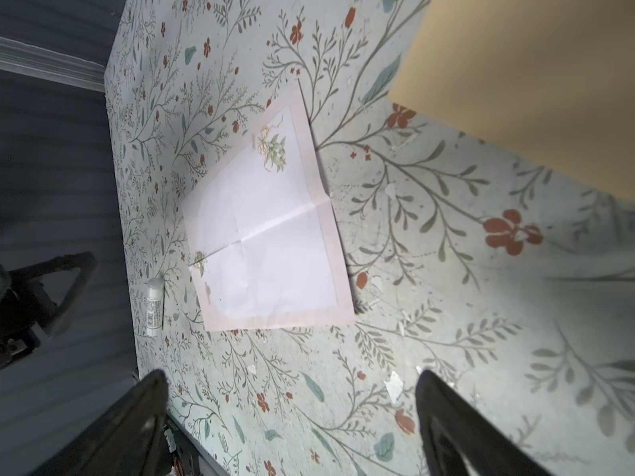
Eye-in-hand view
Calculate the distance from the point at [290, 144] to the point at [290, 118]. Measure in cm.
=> 1.9 cm.
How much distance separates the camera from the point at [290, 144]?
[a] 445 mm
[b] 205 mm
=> b
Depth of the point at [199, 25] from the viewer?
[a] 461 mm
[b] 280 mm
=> b
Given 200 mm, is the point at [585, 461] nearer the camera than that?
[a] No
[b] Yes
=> b
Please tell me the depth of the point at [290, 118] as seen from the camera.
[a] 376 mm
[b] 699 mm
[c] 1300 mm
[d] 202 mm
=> d
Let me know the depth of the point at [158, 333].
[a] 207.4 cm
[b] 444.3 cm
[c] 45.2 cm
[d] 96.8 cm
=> c
